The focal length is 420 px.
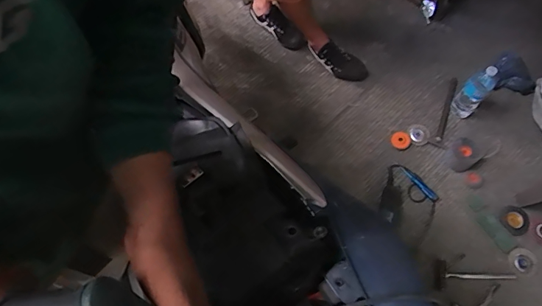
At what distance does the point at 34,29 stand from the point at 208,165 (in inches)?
18.10

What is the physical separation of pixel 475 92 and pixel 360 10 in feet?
2.04

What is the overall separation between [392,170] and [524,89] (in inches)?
24.52

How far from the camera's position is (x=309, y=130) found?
1576 mm

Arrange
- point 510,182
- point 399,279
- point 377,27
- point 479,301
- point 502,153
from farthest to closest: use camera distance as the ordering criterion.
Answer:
point 377,27, point 502,153, point 510,182, point 479,301, point 399,279

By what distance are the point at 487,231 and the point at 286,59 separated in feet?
3.16

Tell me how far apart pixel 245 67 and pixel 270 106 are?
189mm

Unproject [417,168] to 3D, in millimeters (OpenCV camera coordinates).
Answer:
(513, 54, 1433)

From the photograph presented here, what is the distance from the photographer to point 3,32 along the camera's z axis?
223 millimetres

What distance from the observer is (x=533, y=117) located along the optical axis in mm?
1506

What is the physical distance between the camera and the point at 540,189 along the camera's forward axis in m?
1.37

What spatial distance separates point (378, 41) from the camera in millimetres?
1687

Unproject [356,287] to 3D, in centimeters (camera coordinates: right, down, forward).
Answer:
(10.4, 16.5, 50.2)

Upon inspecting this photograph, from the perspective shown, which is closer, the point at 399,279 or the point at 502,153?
the point at 399,279

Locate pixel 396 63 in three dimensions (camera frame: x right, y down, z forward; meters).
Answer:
(0.482, -0.340, 1.592)

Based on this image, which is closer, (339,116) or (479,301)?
(479,301)

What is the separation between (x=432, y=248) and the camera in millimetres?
1334

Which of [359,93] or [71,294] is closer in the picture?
[71,294]

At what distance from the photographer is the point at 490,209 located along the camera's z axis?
1376mm

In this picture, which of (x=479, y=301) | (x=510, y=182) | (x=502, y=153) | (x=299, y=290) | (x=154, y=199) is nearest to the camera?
(x=154, y=199)

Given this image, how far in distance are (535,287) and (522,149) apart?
1.697 ft

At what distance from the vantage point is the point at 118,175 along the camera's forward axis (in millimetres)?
387

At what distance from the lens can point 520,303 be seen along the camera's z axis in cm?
127.1
